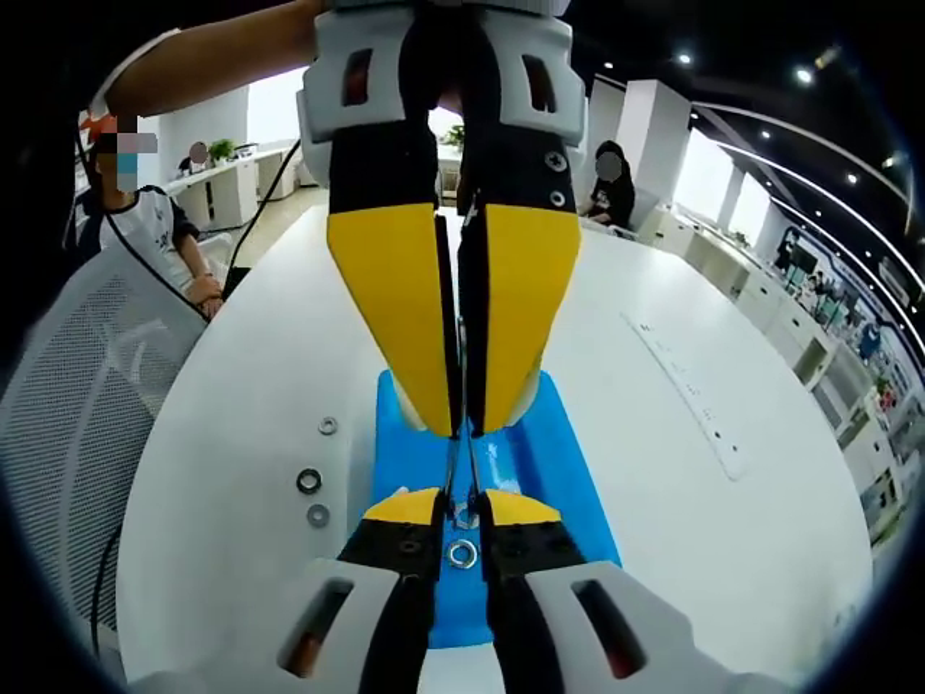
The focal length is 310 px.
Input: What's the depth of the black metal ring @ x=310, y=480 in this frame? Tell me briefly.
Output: 7.0 inches or so.
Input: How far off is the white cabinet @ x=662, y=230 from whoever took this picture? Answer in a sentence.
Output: The camera is 109.2 inches from the white cabinet @ x=662, y=230.
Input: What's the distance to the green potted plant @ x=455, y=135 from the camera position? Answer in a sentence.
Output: That's 101.6 inches.
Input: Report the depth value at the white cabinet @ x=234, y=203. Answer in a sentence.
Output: The camera is 87.8 inches from the white cabinet @ x=234, y=203.
